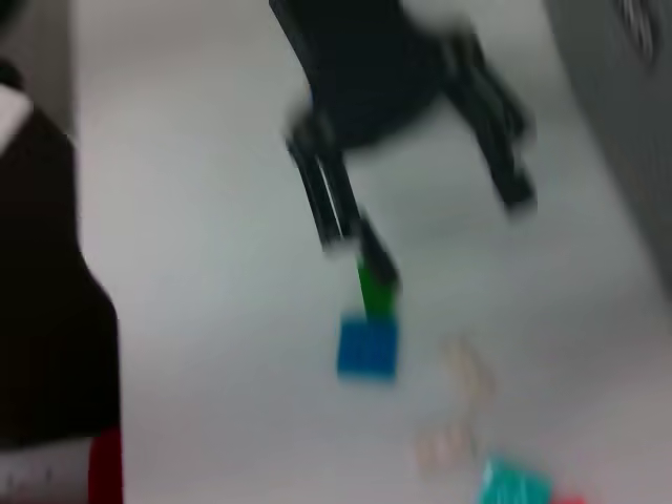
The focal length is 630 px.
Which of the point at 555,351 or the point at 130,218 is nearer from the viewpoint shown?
the point at 555,351

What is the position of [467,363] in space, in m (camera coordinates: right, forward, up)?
(0.064, 0.330, -0.056)

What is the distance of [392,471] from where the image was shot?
324 millimetres

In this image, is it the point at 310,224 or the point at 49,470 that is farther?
the point at 49,470

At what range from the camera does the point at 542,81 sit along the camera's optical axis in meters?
0.388

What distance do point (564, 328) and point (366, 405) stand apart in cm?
11.1

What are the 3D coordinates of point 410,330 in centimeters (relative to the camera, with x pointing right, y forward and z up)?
(3.7, 34.9, -4.1)

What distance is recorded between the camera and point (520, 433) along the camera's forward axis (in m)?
0.321

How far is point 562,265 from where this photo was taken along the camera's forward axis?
34.7 cm

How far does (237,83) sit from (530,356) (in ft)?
0.843

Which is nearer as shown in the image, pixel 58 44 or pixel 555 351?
pixel 555 351

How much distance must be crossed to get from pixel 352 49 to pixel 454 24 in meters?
0.201

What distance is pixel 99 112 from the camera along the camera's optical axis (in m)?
0.441

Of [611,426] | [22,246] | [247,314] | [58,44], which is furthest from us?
[58,44]

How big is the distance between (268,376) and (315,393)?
29mm

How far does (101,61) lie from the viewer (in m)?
0.457

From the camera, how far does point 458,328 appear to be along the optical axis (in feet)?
1.130

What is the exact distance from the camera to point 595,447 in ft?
1.026

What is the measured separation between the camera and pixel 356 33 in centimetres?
24.0

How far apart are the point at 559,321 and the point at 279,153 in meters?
0.195

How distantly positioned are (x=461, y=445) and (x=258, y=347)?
4.81 inches

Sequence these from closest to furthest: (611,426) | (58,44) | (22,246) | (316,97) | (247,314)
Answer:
(316,97) → (611,426) → (247,314) → (22,246) → (58,44)

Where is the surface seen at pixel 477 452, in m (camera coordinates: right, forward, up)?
(0.067, 0.321, -0.099)
